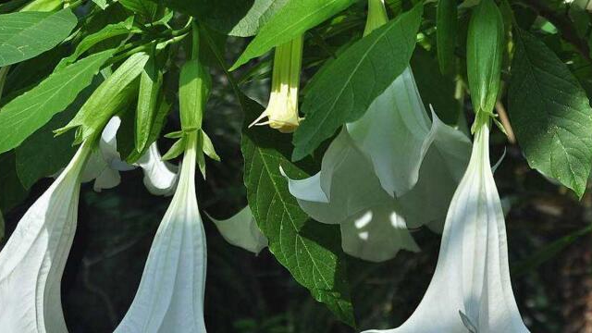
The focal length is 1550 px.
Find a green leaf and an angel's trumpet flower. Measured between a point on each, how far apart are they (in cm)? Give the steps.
Green leaf: pixel (289, 219), depth ≈ 122.0 cm
Angel's trumpet flower: pixel (284, 88), depth ≈ 118.7 cm
Gap in the image plane ≈ 10.2 cm
Depth gap = 122.0 - 118.7 = 3.3 cm
Straight-line distance = √(gap in the image plane² + depth gap²) = √(10.2² + 3.3²) = 10.7 cm
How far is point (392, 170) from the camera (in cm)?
113.3
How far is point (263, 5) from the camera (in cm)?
115.3
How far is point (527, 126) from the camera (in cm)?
115.8
